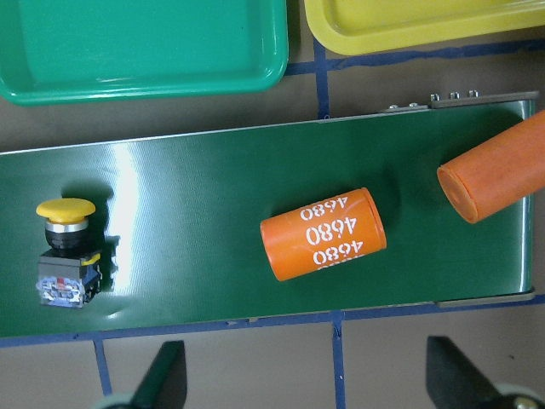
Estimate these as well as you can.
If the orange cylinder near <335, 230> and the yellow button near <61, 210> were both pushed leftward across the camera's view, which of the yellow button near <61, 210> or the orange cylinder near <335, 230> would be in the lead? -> The yellow button.
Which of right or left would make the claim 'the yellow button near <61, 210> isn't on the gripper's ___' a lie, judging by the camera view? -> Left.
